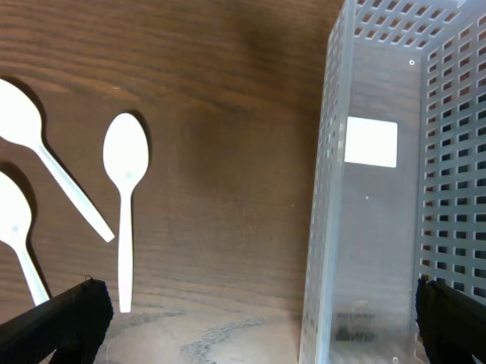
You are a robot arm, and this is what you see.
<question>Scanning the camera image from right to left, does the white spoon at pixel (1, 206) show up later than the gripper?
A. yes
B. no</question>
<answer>A</answer>
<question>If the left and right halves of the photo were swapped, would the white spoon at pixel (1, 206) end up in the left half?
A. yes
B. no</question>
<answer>B</answer>
